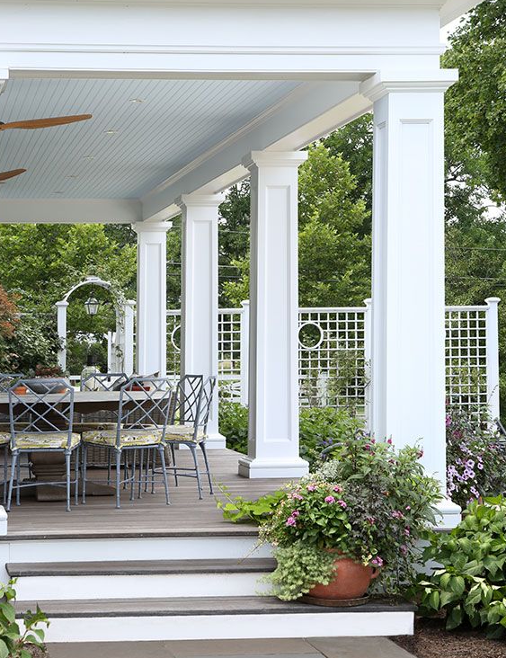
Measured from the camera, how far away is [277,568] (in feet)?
19.0

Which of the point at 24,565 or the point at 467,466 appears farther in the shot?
the point at 467,466

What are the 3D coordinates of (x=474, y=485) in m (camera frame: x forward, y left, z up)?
(7.58, -1.60, -1.13)

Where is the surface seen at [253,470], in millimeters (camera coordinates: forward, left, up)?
(8824, 0, -1184)

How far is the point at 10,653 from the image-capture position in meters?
4.52

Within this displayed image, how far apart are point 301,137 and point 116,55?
251cm

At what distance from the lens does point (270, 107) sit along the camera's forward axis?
8.28 meters

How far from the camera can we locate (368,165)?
29.6 m

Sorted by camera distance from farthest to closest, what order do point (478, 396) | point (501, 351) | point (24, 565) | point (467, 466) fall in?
point (501, 351) > point (478, 396) > point (467, 466) > point (24, 565)

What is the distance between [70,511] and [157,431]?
2.87 feet

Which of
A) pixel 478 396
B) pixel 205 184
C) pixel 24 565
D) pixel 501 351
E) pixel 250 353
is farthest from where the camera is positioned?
pixel 501 351

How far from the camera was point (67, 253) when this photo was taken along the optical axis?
81.6 ft

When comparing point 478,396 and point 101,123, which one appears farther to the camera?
point 478,396

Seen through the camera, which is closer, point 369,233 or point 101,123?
point 101,123

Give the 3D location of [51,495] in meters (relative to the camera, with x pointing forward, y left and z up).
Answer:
(7.65, 1.46, -1.21)

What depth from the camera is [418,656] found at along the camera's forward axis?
5.23 metres

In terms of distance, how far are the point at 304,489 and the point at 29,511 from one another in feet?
7.18

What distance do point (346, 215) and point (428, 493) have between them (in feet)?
70.4

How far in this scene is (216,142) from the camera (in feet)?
32.6

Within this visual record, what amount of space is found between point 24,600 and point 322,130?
4194 mm

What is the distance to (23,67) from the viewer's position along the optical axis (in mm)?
6008

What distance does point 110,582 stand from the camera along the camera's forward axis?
5801 millimetres

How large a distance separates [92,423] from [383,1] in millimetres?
4011
